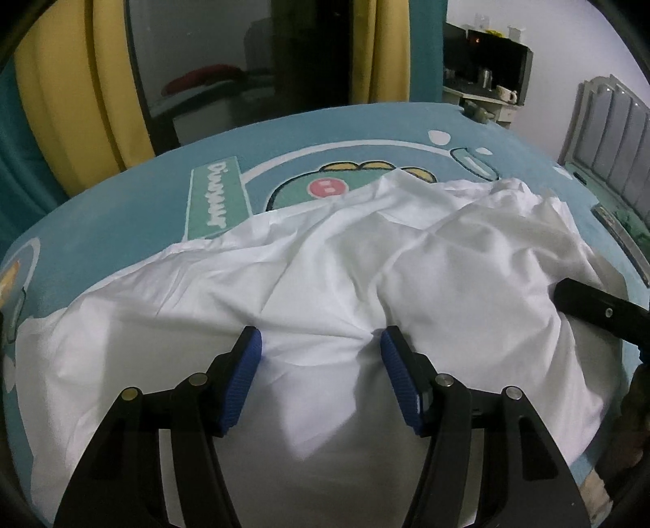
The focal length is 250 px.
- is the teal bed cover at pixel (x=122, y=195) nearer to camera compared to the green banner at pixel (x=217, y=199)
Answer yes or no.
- No.
